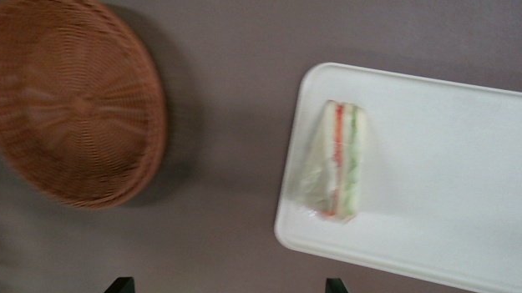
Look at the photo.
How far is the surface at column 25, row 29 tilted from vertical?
Around 39 deg.

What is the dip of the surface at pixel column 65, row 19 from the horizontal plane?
Around 54 deg.

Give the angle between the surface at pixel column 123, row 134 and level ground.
Around 3 deg.

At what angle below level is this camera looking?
Around 72 deg.

